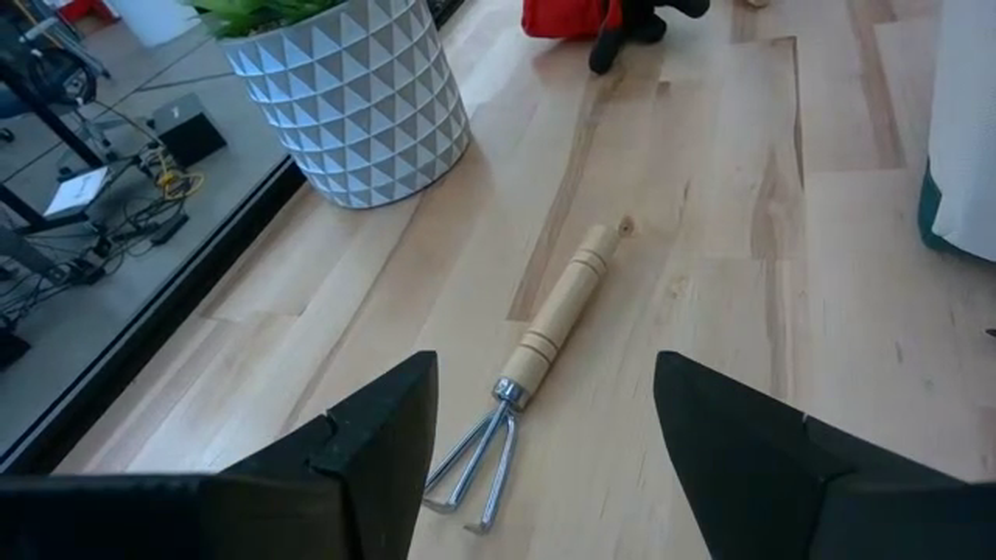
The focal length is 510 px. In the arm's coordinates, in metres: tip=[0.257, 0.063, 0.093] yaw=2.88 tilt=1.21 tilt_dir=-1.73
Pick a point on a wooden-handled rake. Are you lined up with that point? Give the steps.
Wooden-handled rake: pixel (529, 366)
Going straight down, the gripper lands at: (606, 543)
Gap right in the image: about -0.019 m
Gap up in the image: about 0.067 m
Image right, in the arm's axes = (cos(yaw), sin(yaw)) = (cos(2.88), sin(2.88)) = (-0.966, 0.259)
Image up, in the arm's axes = (-sin(yaw), cos(yaw)) = (-0.259, -0.966)
Move = gap right * image right + gap up * image up = -0.019 * (-0.966, 0.259) + 0.067 * (-0.259, -0.966) = (0.001, -0.070) m
Goal = tip + move = (0.257, 0.063) + (0.001, -0.070) = (0.258, -0.007) m
Distance to move = sqrt(0.001^2 + (-0.070)^2) = 0.070 m
Lined up (within 0.02 m)? 0.070 >= 0.02, so no
